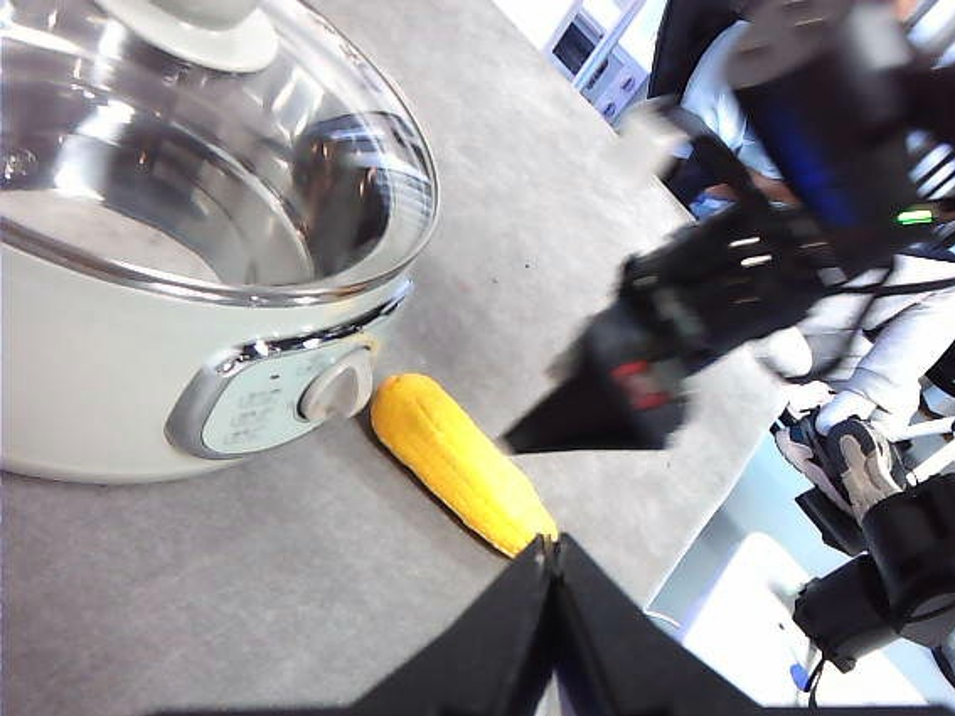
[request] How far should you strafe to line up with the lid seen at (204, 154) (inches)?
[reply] left 7.1 inches
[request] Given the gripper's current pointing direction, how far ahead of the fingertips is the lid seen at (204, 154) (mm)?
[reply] 315 millimeters
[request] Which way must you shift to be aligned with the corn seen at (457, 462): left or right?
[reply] left
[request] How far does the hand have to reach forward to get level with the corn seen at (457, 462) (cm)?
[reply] 28.0 centimeters
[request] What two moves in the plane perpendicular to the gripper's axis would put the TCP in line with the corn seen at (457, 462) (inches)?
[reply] left 2.1 inches; down 4.2 inches
